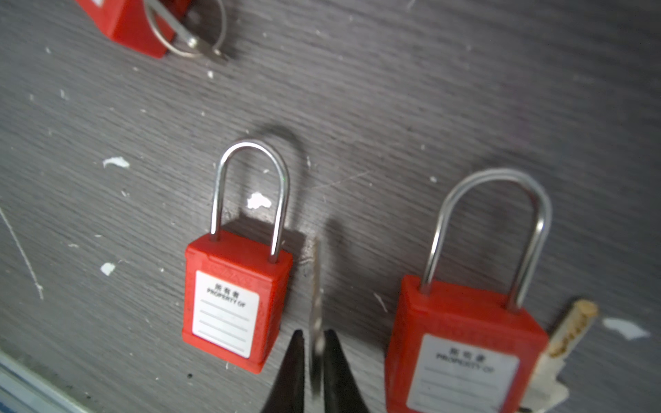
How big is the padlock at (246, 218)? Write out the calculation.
True size ≈ 8.6 cm
Endpoints: (218, 357), (262, 142)
Apparent size = sqrt((262 - 218)^2 + (357 - 142)^2) = 219 px
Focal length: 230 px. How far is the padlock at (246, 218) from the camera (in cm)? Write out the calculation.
Depth = focal length * true size / apparent size = 230 * 8.6 / 219 = 9.0 cm
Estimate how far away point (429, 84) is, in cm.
7.4
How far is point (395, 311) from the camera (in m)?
0.096
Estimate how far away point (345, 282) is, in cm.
9.8
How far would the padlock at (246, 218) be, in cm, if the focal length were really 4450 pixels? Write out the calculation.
Depth = focal length * true size / apparent size = 4450 * 8.6 / 219 = 174.7 cm
